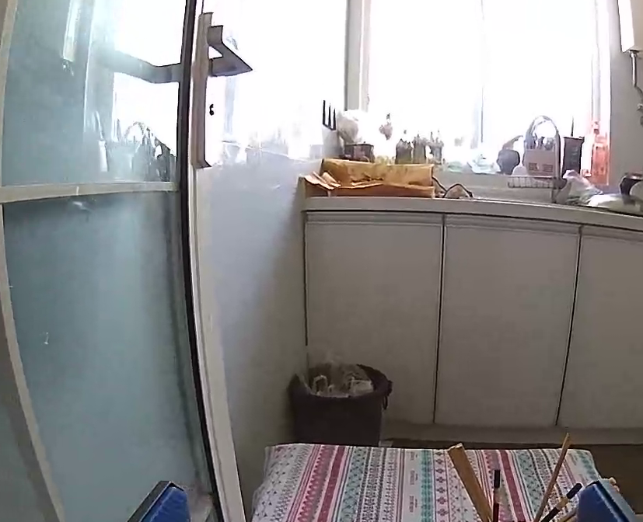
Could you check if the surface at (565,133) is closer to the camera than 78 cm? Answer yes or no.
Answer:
no
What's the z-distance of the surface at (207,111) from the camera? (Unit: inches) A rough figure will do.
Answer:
19 in from the camera.
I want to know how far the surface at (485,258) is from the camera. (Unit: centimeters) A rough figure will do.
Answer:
It's roughly 131 cm from the lens.
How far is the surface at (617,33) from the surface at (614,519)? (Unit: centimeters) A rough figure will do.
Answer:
approx 217 cm
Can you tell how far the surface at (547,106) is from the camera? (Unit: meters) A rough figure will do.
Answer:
Roughly 1.82 m.
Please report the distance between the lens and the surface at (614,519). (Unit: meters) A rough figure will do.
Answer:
It's roughly 0.07 m from the lens.
